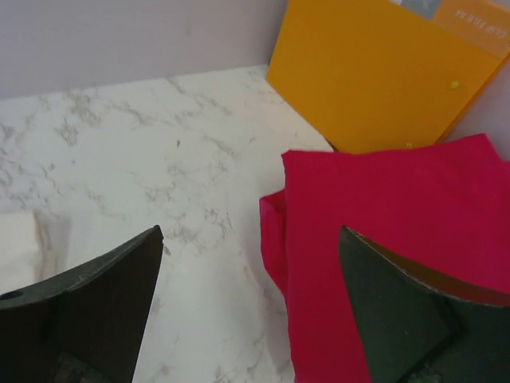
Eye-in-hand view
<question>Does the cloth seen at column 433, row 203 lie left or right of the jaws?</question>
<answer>Right, that's it.</answer>
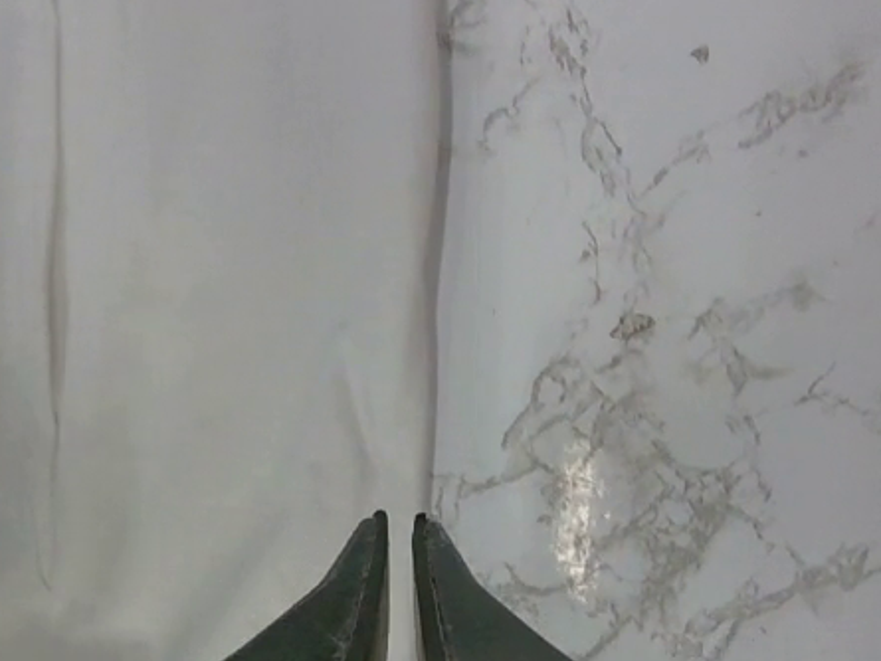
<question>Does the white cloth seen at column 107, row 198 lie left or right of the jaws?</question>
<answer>Left, that's it.</answer>
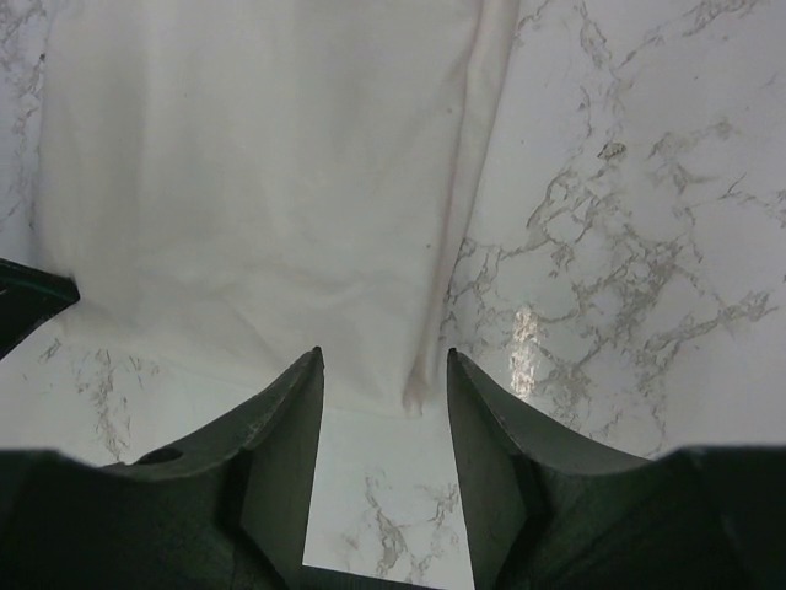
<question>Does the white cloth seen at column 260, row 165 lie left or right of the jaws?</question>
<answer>Left, that's it.</answer>
